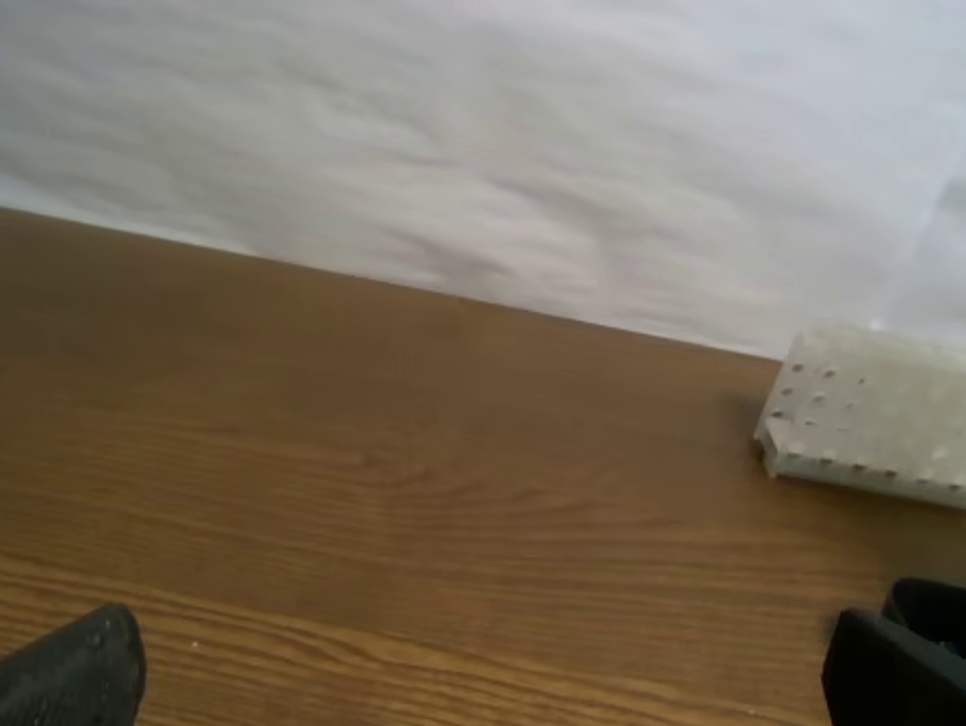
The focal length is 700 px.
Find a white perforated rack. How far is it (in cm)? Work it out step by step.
Location: (919, 421)
Edge pixels: (912, 497), (940, 348)
Size in the image = √((940 - 912)² + (497 - 348)²) = 152 px
True size ≈ 10.2 cm
Distance = focal length · true size / size in the image = 700 · 10.2 / 152 = 47.0 cm
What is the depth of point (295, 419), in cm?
44.4
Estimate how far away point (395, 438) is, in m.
0.442
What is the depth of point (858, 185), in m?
0.560
